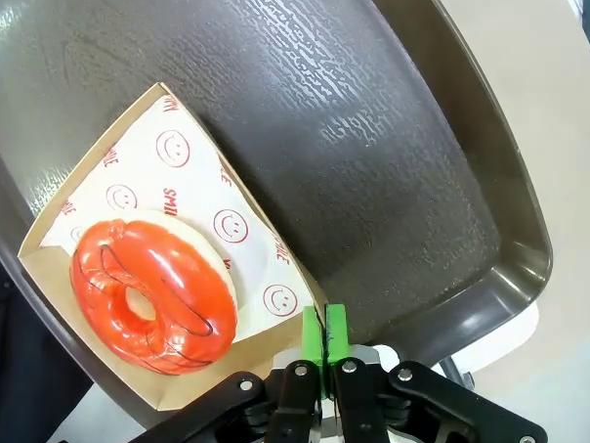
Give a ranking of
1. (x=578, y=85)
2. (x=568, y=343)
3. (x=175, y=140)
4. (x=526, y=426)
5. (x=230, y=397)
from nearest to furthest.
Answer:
(x=526, y=426) → (x=230, y=397) → (x=175, y=140) → (x=578, y=85) → (x=568, y=343)

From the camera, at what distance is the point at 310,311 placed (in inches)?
5.52

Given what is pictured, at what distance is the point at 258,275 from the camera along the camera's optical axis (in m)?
0.160

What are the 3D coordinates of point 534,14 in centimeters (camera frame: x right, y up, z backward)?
(29.3, 25.4, -30.7)

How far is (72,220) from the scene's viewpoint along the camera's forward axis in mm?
160

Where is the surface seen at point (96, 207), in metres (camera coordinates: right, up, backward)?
(-0.099, 0.007, -0.157)

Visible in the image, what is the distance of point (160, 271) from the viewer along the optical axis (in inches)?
5.37

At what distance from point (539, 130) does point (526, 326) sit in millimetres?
270

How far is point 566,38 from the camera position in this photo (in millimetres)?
310

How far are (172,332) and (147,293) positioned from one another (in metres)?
0.020

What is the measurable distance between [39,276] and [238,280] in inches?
4.55

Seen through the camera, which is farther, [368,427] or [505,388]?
[505,388]

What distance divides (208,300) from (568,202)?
18.60 inches

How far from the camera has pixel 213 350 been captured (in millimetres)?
149

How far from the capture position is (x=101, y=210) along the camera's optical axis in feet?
0.515

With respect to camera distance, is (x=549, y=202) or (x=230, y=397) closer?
(x=230, y=397)

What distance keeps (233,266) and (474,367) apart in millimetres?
443

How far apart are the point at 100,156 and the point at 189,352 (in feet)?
0.329

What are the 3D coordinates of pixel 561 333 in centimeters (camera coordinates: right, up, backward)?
(43.7, -18.3, -44.3)

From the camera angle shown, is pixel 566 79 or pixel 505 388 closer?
pixel 566 79

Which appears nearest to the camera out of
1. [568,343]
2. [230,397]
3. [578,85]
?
[230,397]

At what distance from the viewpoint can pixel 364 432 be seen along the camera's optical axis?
0.237 ft

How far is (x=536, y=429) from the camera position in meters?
0.064
